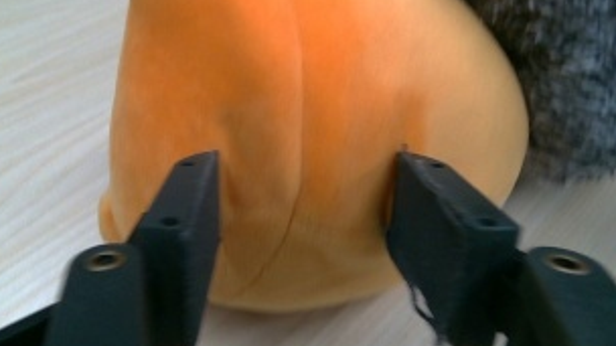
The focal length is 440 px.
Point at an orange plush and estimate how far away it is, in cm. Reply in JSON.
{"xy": [313, 61], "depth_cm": 11.4}
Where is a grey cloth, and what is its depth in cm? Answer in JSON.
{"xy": [592, 23], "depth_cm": 12.5}
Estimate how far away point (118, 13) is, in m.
0.289
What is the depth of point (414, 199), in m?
0.091
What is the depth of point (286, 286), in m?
0.123
